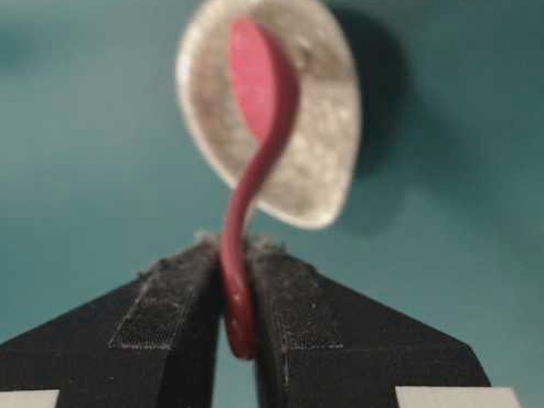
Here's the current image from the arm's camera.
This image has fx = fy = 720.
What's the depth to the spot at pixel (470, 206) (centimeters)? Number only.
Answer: 26.0
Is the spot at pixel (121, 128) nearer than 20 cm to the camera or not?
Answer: no
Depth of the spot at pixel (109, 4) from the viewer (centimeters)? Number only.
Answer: 30.9
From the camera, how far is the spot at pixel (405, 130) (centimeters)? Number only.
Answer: 26.9
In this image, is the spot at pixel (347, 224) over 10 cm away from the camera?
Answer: yes
